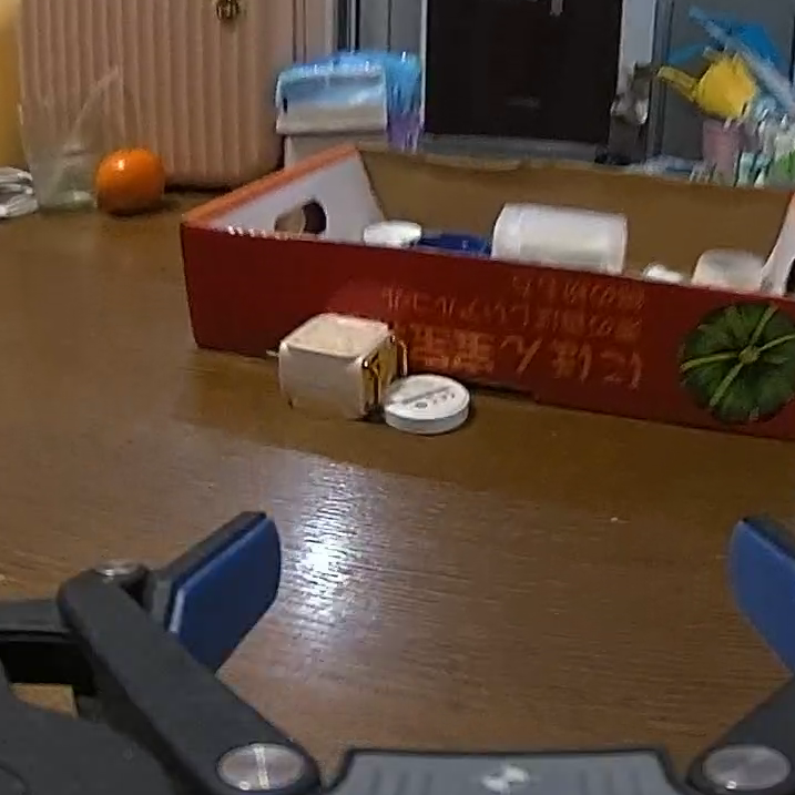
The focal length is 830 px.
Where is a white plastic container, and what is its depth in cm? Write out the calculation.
Location: (576, 238)
Edge pixels: (495, 228), (627, 246)
Span in pixels = sqrt((627 - 495)^2 + (246 - 228)^2) = 133 px
Actual span: about 8.3 cm
Depth = focal length * actual span / span in pixels = 830 * 8.3 / 133 = 51.8 cm
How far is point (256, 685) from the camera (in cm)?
22.0
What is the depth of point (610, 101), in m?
4.797
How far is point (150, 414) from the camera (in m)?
0.362
